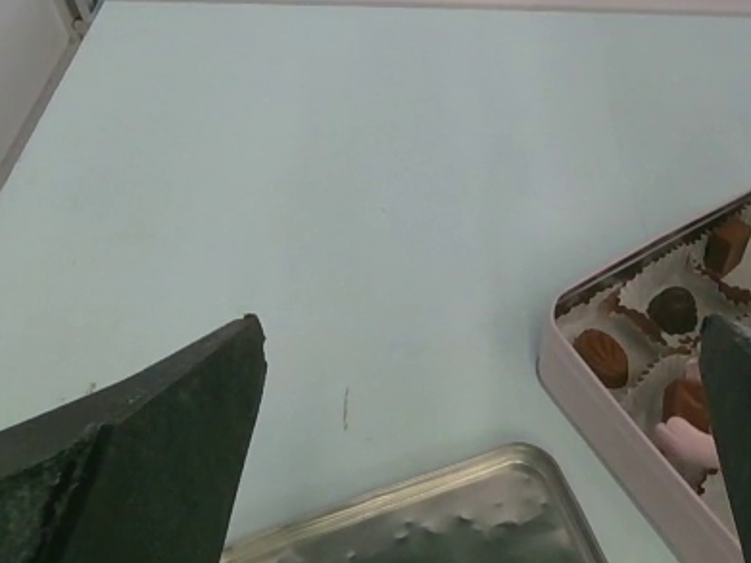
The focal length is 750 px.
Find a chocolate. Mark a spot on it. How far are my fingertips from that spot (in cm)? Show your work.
Where the fingertips would meet: pixel (479, 337), depth ≈ 14.9 cm
Chocolate: pixel (600, 348), depth ≈ 41.3 cm
Ahead = object depth − fingertip depth = 41.3 − 14.9 = 26.4 cm
Right of the fingertips ≈ 6.3 cm
Down from the fingertips ≈ 3.7 cm
Total distance = √(ahead² + right² + down²) = √(26.4² + 6.3² + 3.7²) = 27.4 cm
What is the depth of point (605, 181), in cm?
52.4
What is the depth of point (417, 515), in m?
0.366
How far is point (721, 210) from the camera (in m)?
0.443
